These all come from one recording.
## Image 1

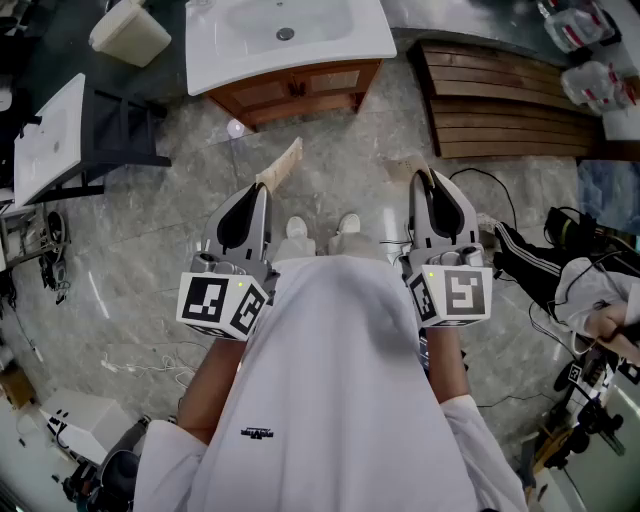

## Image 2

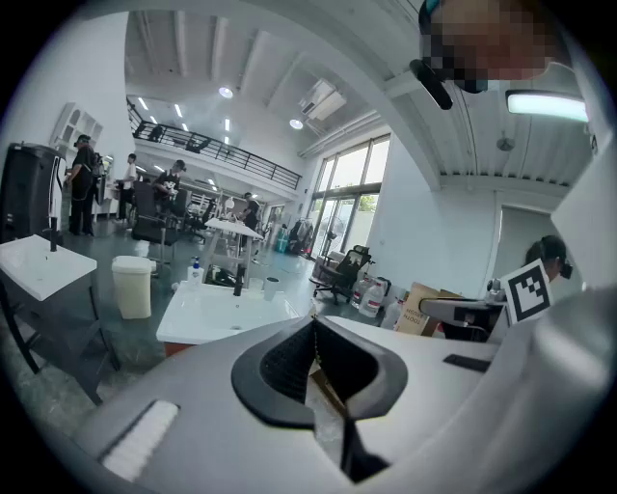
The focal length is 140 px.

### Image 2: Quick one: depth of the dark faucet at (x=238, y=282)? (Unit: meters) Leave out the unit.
0.68

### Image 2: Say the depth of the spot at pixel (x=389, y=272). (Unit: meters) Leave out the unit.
2.44

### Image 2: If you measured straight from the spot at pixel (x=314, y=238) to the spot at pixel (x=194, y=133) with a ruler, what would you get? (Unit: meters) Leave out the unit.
6.22

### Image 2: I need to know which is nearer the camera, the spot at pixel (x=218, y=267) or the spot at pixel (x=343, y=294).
spot at pixel (x=218, y=267)

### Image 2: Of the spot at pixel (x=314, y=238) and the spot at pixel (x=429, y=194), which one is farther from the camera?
spot at pixel (x=314, y=238)

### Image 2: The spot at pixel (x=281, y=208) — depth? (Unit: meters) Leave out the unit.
7.20

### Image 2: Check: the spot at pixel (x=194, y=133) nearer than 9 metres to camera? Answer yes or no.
yes

